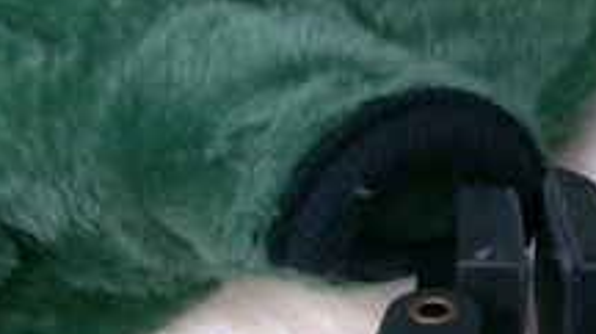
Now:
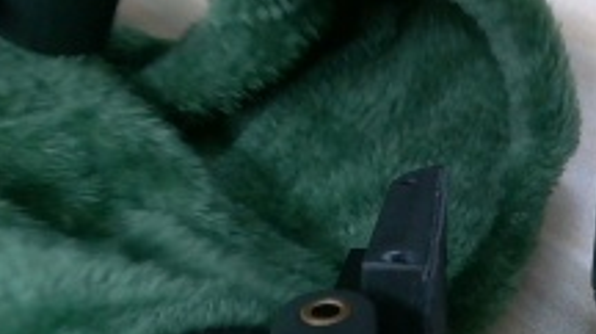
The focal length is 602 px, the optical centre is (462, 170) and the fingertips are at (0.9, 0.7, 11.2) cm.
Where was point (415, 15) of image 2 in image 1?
out of view
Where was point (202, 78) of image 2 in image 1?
out of view
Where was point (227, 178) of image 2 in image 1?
out of view
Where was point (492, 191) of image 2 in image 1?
[577, 20]
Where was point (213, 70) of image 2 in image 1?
out of view
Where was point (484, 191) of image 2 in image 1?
[568, 20]
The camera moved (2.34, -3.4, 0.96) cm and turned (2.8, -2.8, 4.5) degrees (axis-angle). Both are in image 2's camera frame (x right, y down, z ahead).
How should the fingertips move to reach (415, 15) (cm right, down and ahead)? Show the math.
Same point in image 1: out of view, so can't triangulate
Depth ≈ 14.8 cm
Right of the camera = (x - centre x) × depth / focal length = (415 - 462) × 14.8 / 602 = -1.2 cm
Down from the camera = (y - centre y) × depth / focal length = (15 - 170) × 14.8 / 602 = -3.8 cm
Offset = (right, down, depth) - fingertips = (-1.2, -3.8, 14.8) - (0.9, 0.7, 11.2) = (-2.1, -4.5, 3.6) cm
Is that point where the fingertips would close? no
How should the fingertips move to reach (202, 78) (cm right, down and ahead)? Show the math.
Same point in image 1: out of view, so can't triangulate
Depth ≈ 13.8 cm
Right of the camera = (x - centre x) × depth / focal length = (202 - 462) × 13.8 / 602 = -6.0 cm
Down from the camera = (y - centre y) × depth / focal length = (78 - 170) × 13.8 / 602 = -2.1 cm
Offset = (right, down, depth) - fingertips = (-6.0, -2.1, 13.8) - (0.9, 0.7, 11.2) = (-6.9, -2.8, 2.6) cm
Is that point where the fingertips would close? no
